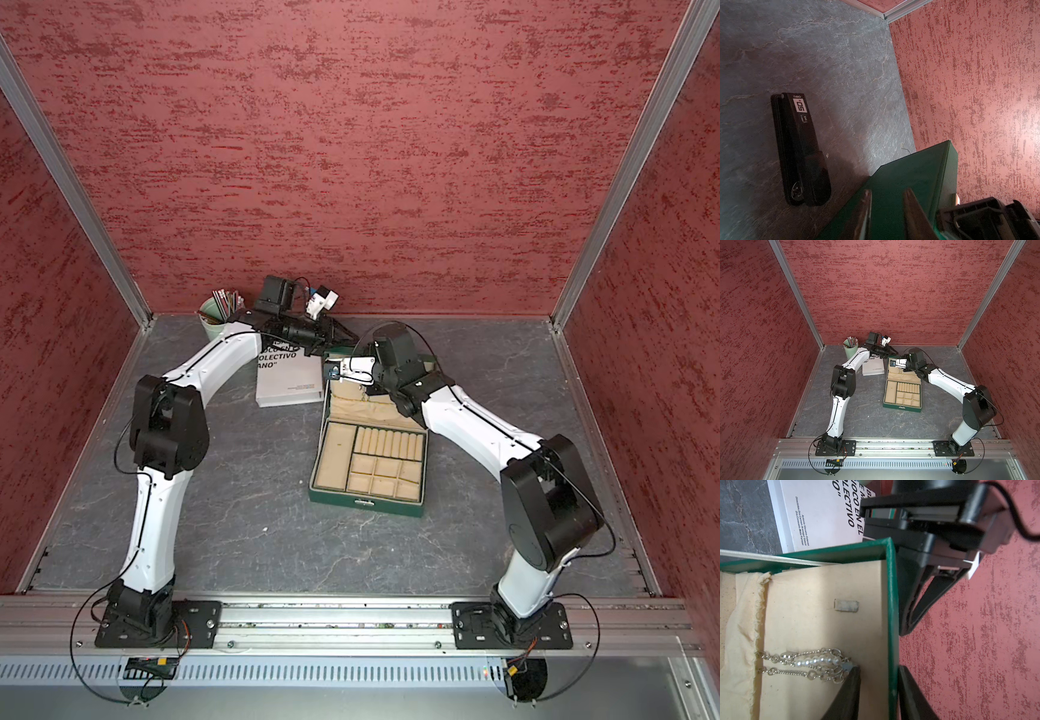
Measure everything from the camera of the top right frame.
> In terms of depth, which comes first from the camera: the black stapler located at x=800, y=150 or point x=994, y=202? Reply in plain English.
The nearer to the camera, of the black stapler located at x=800, y=150 and point x=994, y=202, is point x=994, y=202.
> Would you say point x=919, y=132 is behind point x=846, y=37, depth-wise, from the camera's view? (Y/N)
Y
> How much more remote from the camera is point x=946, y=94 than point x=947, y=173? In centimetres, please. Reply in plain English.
The offset in depth of point x=946, y=94 relative to point x=947, y=173 is 43.1 centimeters.
